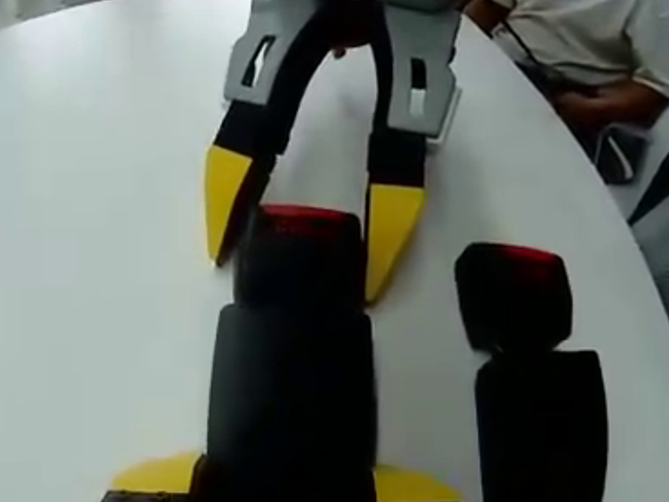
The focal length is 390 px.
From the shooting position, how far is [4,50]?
13.32 inches

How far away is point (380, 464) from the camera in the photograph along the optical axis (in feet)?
0.404

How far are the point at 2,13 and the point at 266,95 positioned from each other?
12.780 feet

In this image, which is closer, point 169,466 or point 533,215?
point 169,466

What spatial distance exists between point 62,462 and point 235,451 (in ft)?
0.238

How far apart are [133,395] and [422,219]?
6.36 inches

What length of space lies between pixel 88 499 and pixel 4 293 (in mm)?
109

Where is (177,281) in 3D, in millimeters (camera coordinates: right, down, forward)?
(-67, 12, 156)

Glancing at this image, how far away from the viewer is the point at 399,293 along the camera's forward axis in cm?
17.0

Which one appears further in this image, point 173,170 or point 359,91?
point 359,91

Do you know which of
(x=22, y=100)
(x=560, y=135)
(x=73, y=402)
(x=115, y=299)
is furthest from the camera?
(x=560, y=135)

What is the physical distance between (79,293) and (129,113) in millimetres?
151

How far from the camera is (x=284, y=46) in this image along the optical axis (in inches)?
6.19

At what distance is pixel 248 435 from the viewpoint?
10.1 cm

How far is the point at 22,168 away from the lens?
18.9 cm

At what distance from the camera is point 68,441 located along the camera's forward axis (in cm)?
10.5

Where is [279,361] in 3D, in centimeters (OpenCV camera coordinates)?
(-1.7, 3.4, 11.5)

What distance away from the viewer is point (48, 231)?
0.530ft

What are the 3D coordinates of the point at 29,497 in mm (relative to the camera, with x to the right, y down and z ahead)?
(-109, 90, 86)

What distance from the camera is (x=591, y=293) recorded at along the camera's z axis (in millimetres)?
193

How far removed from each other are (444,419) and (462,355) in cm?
3.0

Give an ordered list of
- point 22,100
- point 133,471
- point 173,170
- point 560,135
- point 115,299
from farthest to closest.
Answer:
point 560,135
point 22,100
point 173,170
point 115,299
point 133,471

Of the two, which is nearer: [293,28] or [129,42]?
[293,28]
